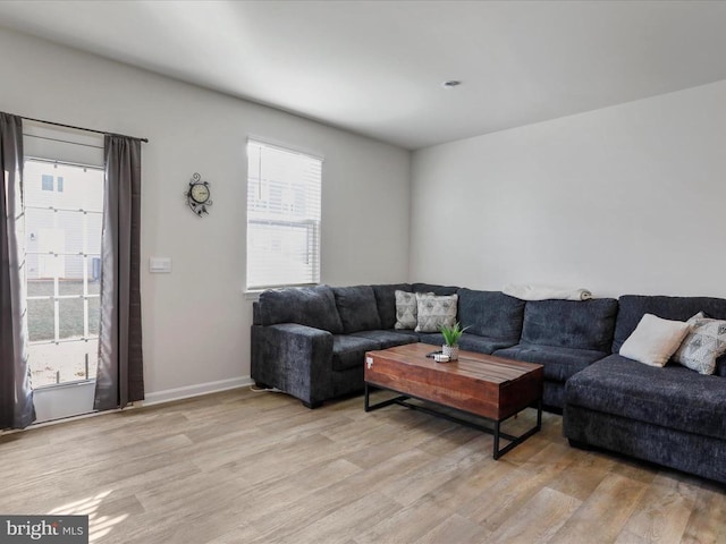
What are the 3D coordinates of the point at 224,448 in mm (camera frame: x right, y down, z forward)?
(-875, 1111, 2643)

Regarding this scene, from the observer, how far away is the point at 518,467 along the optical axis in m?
2.46

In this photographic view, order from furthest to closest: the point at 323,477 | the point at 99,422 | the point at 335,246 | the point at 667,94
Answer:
the point at 335,246, the point at 667,94, the point at 99,422, the point at 323,477

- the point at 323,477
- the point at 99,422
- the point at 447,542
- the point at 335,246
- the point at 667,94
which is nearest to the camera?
the point at 447,542

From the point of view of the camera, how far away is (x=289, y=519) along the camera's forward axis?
193 cm

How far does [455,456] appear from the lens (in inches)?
102

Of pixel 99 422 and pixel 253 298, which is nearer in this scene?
pixel 99 422

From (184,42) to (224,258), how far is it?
173 cm

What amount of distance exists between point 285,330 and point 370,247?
1.89 meters

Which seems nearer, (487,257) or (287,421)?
(287,421)

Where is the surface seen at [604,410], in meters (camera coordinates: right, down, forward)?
(1.48, 0.85, 2.57)

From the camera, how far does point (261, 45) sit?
9.37 ft

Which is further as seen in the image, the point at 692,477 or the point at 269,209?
the point at 269,209

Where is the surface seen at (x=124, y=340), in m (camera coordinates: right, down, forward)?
(-1.79, 0.52, 3.15)

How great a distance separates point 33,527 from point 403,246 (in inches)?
175

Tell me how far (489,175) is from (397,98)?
1.57m

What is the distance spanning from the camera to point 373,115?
13.8 feet

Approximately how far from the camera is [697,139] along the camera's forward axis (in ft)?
11.2

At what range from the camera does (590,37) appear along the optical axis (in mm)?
2697

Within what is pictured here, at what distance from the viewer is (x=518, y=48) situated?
112 inches

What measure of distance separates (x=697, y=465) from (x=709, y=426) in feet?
0.76

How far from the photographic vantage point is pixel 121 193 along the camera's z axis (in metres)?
3.14

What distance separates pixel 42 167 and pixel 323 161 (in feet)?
8.18
